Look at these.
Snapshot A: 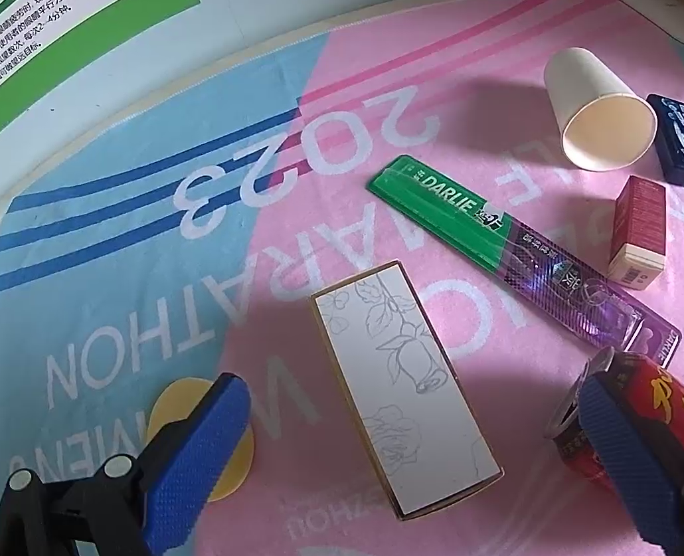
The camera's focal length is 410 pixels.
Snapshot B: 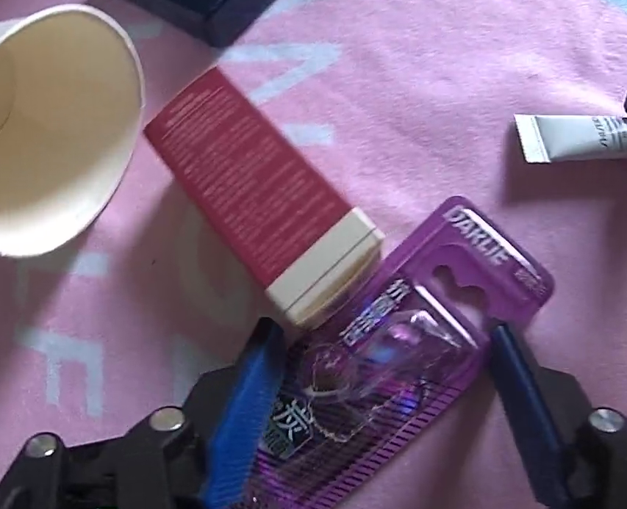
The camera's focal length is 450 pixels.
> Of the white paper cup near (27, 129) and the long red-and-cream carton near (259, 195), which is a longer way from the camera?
the white paper cup
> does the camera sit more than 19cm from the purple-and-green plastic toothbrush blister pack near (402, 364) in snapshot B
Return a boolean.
false
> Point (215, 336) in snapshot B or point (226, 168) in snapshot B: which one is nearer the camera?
point (226, 168) in snapshot B
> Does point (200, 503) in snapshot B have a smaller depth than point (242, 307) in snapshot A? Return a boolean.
true
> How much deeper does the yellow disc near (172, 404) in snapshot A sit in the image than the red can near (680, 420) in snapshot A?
approximately 11.4cm
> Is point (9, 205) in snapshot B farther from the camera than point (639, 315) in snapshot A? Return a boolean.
false
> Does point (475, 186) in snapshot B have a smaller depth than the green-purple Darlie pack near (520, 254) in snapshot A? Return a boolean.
true
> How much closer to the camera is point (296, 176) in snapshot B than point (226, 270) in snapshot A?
17.0cm
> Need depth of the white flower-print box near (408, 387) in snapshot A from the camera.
approximately 16.7cm
